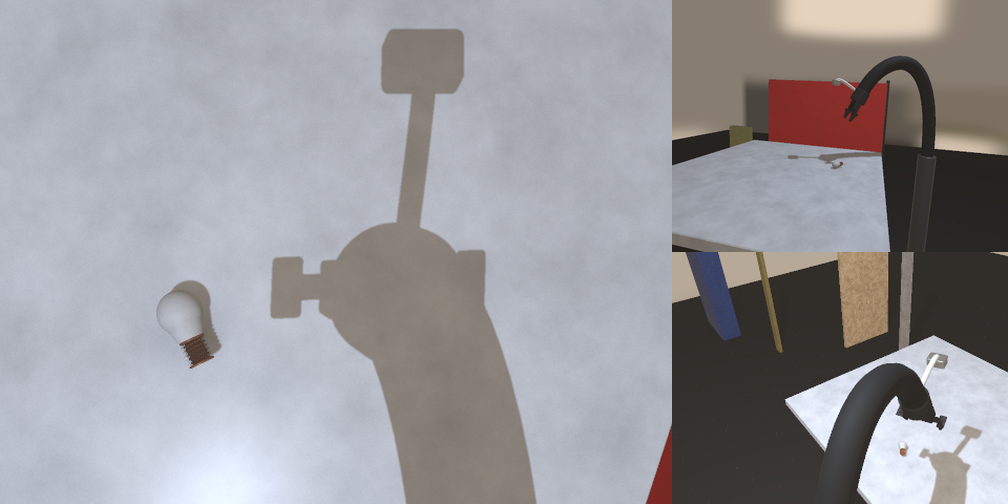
Q: Estimate the distance between the camera and the bulb seen at (184,323).
Options: 15.9 cm | 8.0 cm | 31.6 cm | 4.0 cm
A: 31.6 cm
Q: Compute the norm of the vector from the bulb seen at (184,323) to point (314,65).
Options: 42.2 cm | 19.9 cm | 89.5 cm
A: 19.9 cm
Q: How far does point (452,414) lie from the point of view of this shot?
Options: 14.6 cm | 52.7 cm | 34.3 cm | 22.4 cm
A: 34.3 cm
Q: Estimate depth: point (314,65).
Options: 36.6 cm | 74.6 cm | 309.7 cm | 152.0 cm
A: 36.6 cm
Q: What is the Euclidean distance between point (429,336) and point (452,414)?
Options: 5.3 cm | 2.5 cm | 11.3 cm | 24.1 cm
A: 5.3 cm
